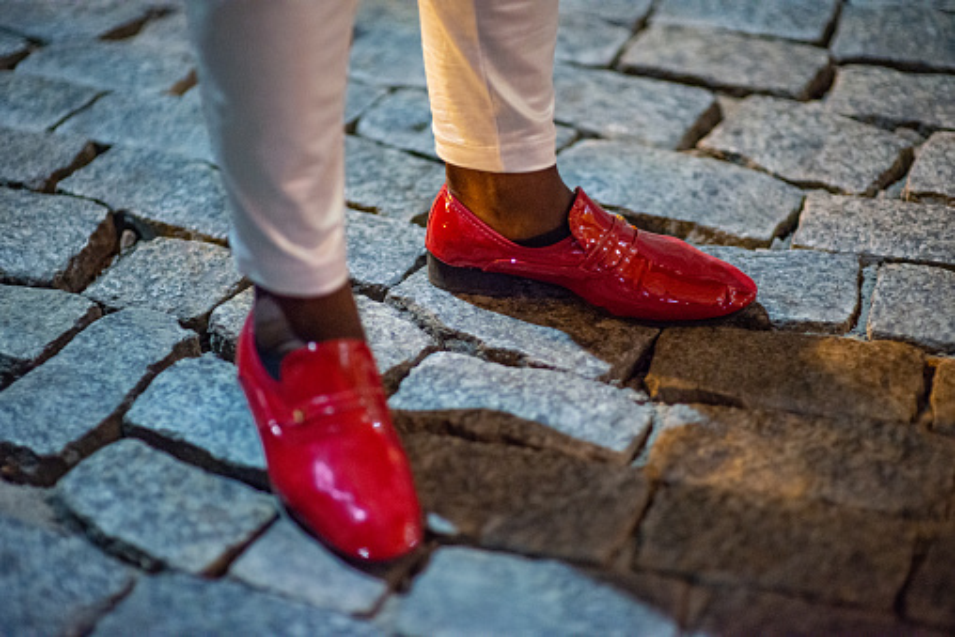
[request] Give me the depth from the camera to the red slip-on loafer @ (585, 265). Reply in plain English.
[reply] Looking through the camera, the red slip-on loafer @ (585, 265) is about 1.15 m away.
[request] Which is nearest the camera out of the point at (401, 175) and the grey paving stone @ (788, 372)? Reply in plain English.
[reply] Measured from the camera, the closer of the point at (401, 175) and the grey paving stone @ (788, 372) is the grey paving stone @ (788, 372).
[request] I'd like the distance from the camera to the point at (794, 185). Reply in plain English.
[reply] The distance from the camera to the point at (794, 185) is 1.41 m.
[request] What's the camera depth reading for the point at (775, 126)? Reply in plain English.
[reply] As far as I can tell, the point at (775, 126) is 1.50 m from the camera.
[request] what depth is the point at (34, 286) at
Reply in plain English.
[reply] Relative to the camera, the point at (34, 286) sits at a depth of 1.25 m.
